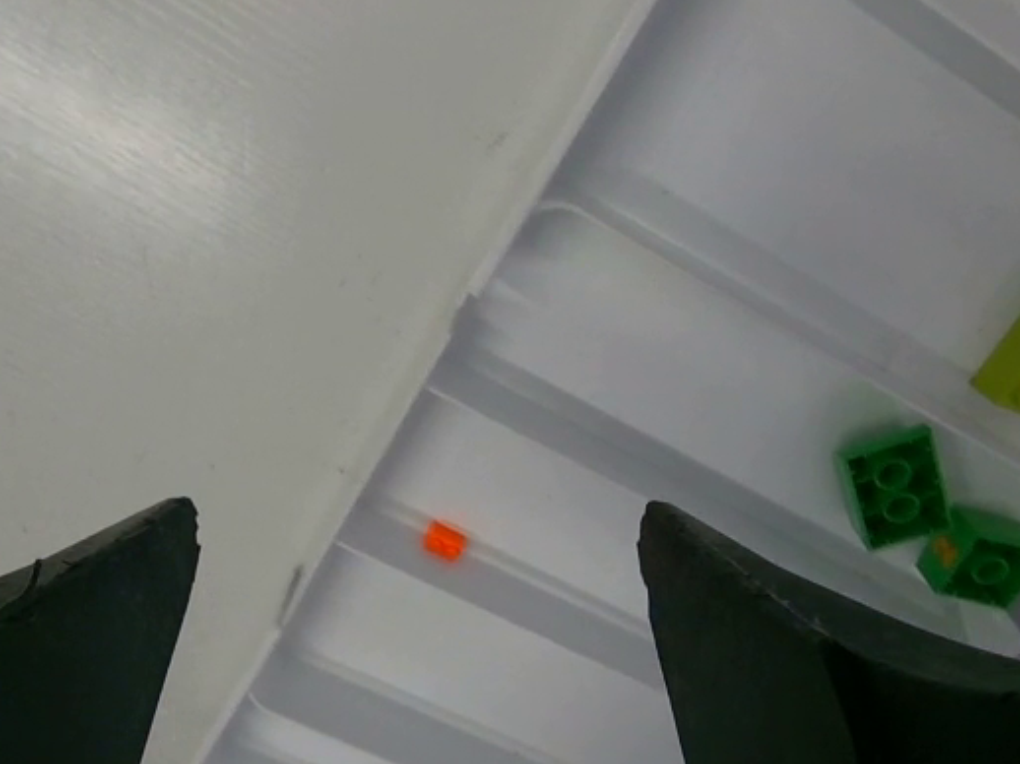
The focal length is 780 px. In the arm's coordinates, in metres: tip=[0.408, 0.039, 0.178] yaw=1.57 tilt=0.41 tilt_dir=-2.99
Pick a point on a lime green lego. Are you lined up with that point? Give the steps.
Lime green lego: at (1015, 377)
Where the gripper would land: (463, 278)
Gap right in the image ≈ 0.199 m
Gap up in the image ≈ -0.027 m
Image right, in the arm's axes = (cos(yaw), sin(yaw)) = (cos(1.57), sin(1.57)) = (0.001, 1.000)
Image up, in the arm's axes = (-sin(yaw), cos(yaw)) = (-1.000, 0.001)
Move = gap right × image right + gap up × image up = 0.199 × (0.001, 1.000) + (-0.027) × (-1.000, 0.001) = (0.027, 0.199) m
New position = tip + move = (0.408, 0.039) + (0.027, 0.199) = (0.435, 0.238) m
Distance to move = √(0.027² + 0.199²) = 0.201 m
Lined up (within 0.02 m)? 0.201 ≥ 0.02, so no
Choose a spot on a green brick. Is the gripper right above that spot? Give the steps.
Green brick: at (892, 479)
Where the gripper would land: (463, 278)
Gap right in the image ≈ 0.165 m
Gap up in the image ≈ -0.068 m
Image right, in the arm's axes = (cos(yaw), sin(yaw)) = (cos(1.57), sin(1.57)) = (0.001, 1.000)
Image up, in the arm's axes = (-sin(yaw), cos(yaw)) = (-1.000, 0.001)
Move = gap right × image right + gap up × image up = 0.165 × (0.001, 1.000) + (-0.068) × (-1.000, 0.001) = (0.068, 0.165) m
New position = tip + move = (0.408, 0.039) + (0.068, 0.165) = (0.476, 0.204) m
Distance to move = √(0.068² + 0.165²) = 0.178 m
Lined up (within 0.02 m)? 0.178 ≥ 0.02, so no
